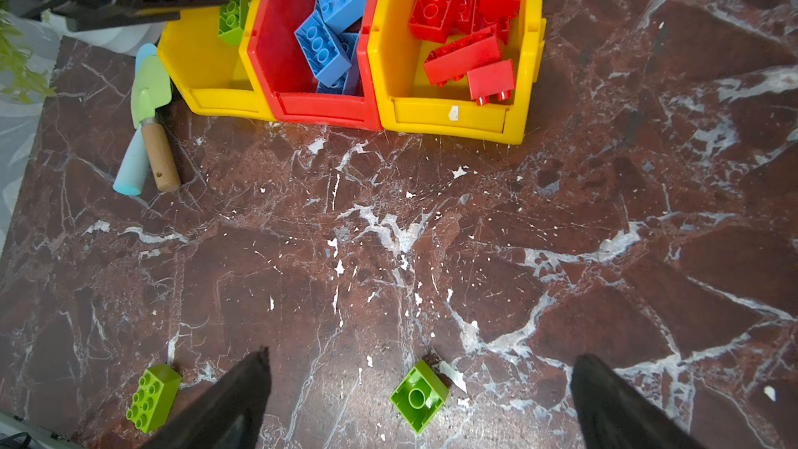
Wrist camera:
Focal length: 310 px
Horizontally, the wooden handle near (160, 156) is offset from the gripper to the left.
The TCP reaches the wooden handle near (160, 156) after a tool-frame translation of 30.1cm left, 4.3cm down and 28.8cm forward.
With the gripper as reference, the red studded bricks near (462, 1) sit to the right.
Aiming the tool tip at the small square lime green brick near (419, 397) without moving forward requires 0.5cm right and 15.4cm down.
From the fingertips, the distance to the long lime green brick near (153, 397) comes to 37.4cm.
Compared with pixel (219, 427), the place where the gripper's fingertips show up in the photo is higher.
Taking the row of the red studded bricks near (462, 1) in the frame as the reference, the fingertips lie below it.
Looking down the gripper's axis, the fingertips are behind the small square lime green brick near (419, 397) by 8.5cm.
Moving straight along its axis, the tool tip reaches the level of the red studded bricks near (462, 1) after 25.4cm.
